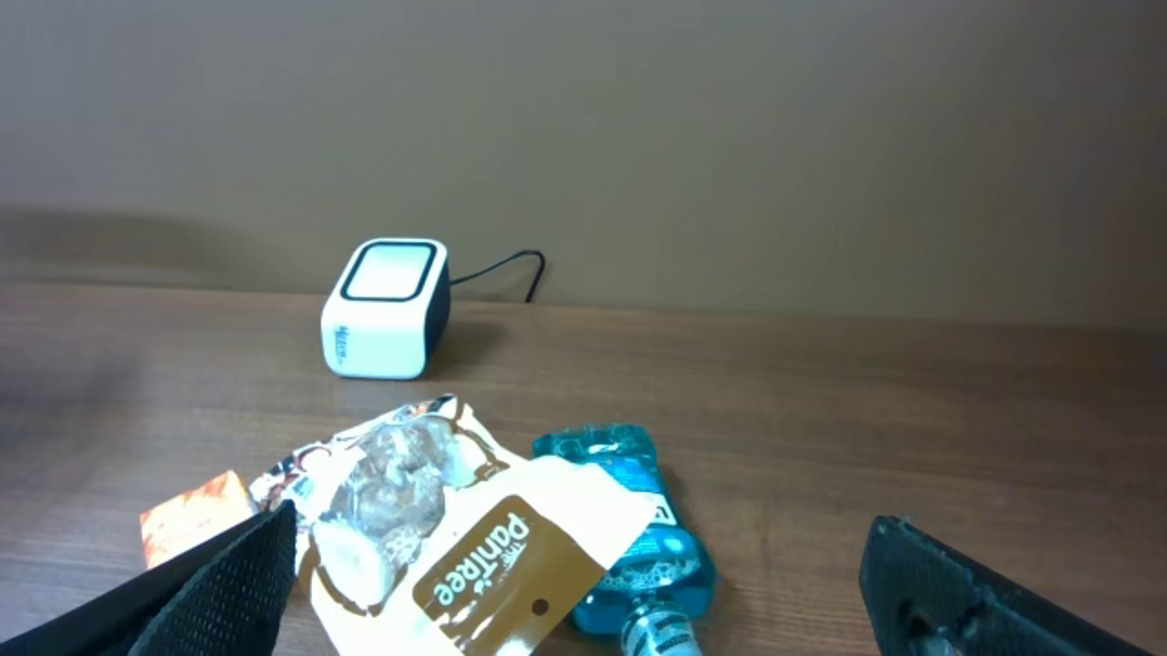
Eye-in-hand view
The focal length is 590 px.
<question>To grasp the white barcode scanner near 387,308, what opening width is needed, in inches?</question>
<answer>Somewhere near 4.1 inches.</answer>
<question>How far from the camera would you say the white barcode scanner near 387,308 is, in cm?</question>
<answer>It's about 48.4 centimetres away.</answer>
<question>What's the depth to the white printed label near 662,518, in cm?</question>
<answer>Roughly 30.4 centimetres.</answer>
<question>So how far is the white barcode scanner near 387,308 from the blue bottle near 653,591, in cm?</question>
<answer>Close to 31.7 centimetres.</answer>
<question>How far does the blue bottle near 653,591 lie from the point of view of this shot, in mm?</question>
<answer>Somewhere near 270 millimetres.</answer>
